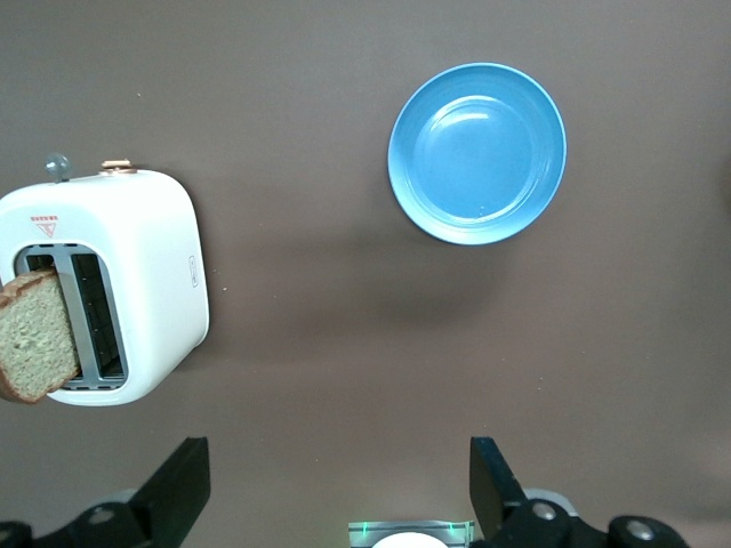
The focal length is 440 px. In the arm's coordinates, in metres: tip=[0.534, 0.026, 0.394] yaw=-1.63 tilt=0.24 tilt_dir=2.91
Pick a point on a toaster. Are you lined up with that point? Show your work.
Toaster: at (115, 231)
Spot straight below the gripper: (374, 223)
Gap right in the image ≈ -0.226 m
Gap up in the image ≈ 0.029 m
Image right, in the arm's axes = (cos(yaw), sin(yaw)) = (cos(-1.63), sin(-1.63)) = (-0.059, -0.998)
Image up, in the arm's axes = (-sin(yaw), cos(yaw)) = (0.998, -0.059)
Move = gap right × image right + gap up × image up = -0.226 × (-0.059, -0.998) + 0.029 × (0.998, -0.059) = (0.042, 0.224) m
Goal = tip + move = (0.534, 0.026) + (0.042, 0.224) = (0.576, 0.250) m
Distance to move = √(0.042² + 0.224²) = 0.228 m
Lined up (within 0.02 m)? 0.228 ≥ 0.02, so no
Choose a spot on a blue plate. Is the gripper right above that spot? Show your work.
Blue plate: at (478, 145)
Spot straight below the gripper: (374, 223)
Gap right in the image ≈ 0.121 m
Gap up in the image ≈ 0.091 m
Image right, in the arm's axes = (cos(yaw), sin(yaw)) = (cos(-1.63), sin(-1.63)) = (-0.059, -0.998)
Image up, in the arm's axes = (-sin(yaw), cos(yaw)) = (0.998, -0.059)
Move = gap right × image right + gap up × image up = 0.121 × (-0.059, -0.998) + 0.091 × (0.998, -0.059) = (0.084, -0.126) m
Goal = tip + move = (0.534, 0.026) + (0.084, -0.126) = (0.618, -0.100) m
Distance to move = √(0.084² + (-0.126)²) = 0.151 m
Lined up (within 0.02 m)? 0.151 ≥ 0.02, so no
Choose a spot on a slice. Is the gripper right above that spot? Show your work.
Slice: at (39, 359)
Spot straight below the gripper: (374, 223)
Gap right in the image ≈ -0.295 m
Gap up in the image ≈ -0.078 m
Image right, in the arm's axes = (cos(yaw), sin(yaw)) = (cos(-1.63), sin(-1.63)) = (-0.059, -0.998)
Image up, in the arm's axes = (-sin(yaw), cos(yaw)) = (0.998, -0.059)
Move = gap right × image right + gap up × image up = -0.295 × (-0.059, -0.998) + (-0.078) × (0.998, -0.059) = (-0.060, 0.299) m
Goal = tip + move = (0.534, 0.026) + (-0.060, 0.299) = (0.474, 0.325) m
Distance to move = √((-0.060)² + 0.299²) = 0.305 m
Lined up (within 0.02 m)? 0.305 ≥ 0.02, so no
